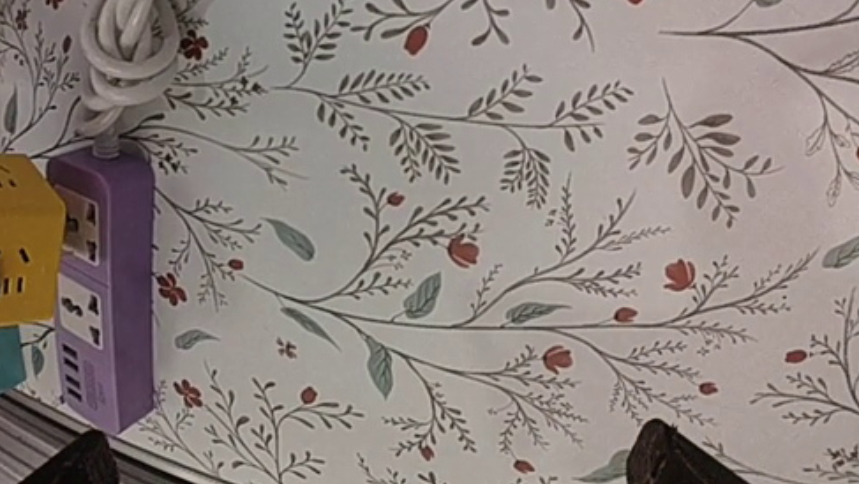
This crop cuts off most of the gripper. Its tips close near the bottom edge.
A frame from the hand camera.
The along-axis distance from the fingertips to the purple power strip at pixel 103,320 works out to 0.156m.
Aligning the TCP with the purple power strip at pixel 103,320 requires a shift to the left.
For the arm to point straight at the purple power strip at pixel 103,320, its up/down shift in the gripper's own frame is 0.103m down.
